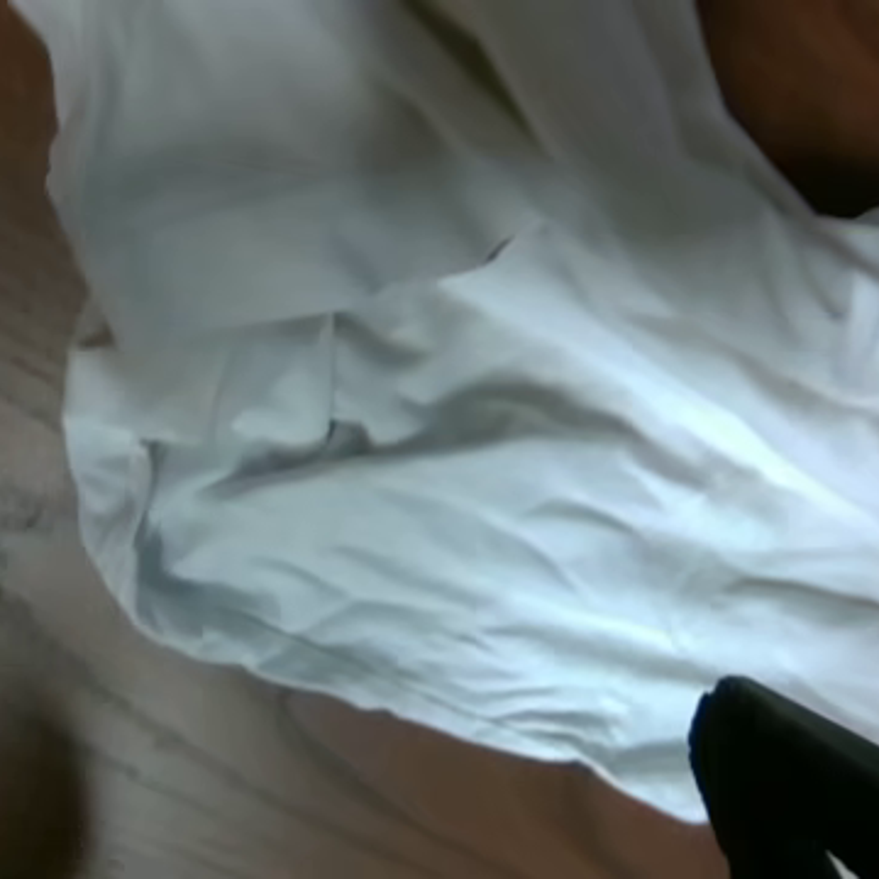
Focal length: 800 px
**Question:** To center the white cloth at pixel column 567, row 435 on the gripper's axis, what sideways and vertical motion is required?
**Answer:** 6.9cm to the right / 2.5cm down.

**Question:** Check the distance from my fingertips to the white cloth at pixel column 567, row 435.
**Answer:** 15.1cm.

